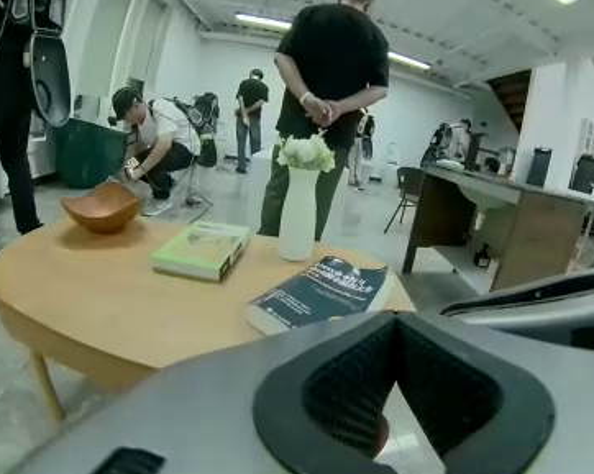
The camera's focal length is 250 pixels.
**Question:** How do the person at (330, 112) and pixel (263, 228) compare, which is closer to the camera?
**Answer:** the person at (330, 112)

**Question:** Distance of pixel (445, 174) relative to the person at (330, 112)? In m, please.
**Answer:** 0.644m

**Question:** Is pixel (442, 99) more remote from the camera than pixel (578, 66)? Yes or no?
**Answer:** yes

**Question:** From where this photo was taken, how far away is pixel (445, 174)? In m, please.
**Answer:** 1.033m

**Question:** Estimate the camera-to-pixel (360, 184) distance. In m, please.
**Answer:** 4.393m

